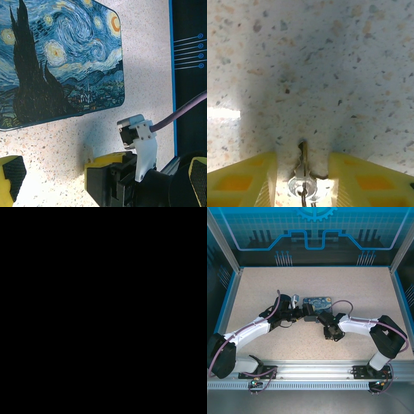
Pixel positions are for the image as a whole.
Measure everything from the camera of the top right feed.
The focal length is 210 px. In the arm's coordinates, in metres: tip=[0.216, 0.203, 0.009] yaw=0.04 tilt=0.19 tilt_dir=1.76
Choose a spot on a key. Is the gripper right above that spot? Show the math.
Key: at (303, 167)
Where the gripper would land: (302, 161)
Error right in the image ≈ 0.000 m
Error up in the image ≈ -0.003 m
Image right, in the arm's axes = (cos(yaw), sin(yaw)) = (cos(0.04), sin(0.04)) = (0.999, 0.040)
Image up, in the arm's axes = (-sin(yaw), cos(yaw)) = (-0.040, 0.999)
Move = error right * image right + error up * image up = 0.000 * (0.999, 0.040) + (-0.003) * (-0.040, 0.999) = (0.000, -0.003) m
Goal = tip + move = (0.216, 0.203) + (0.000, -0.003) = (0.216, 0.200) m
Length of the move = sqrt(0.000^2 + (-0.003)^2) = 0.003 m
Lined up (within 0.02 m)? 0.003 < 0.02, so yes
